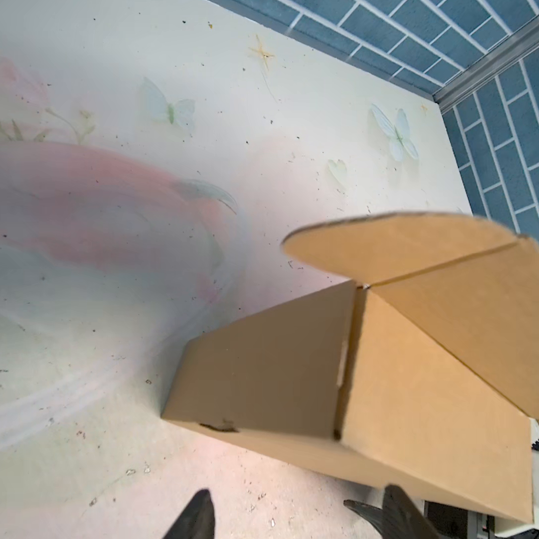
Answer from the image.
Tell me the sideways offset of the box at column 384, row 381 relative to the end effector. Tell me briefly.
From here, 27 mm to the right.
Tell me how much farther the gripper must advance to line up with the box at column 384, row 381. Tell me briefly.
Around 21 mm to go.
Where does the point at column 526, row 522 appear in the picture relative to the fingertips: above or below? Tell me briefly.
In the picture, the point at column 526, row 522 is below the fingertips.
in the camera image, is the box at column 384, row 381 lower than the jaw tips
No.
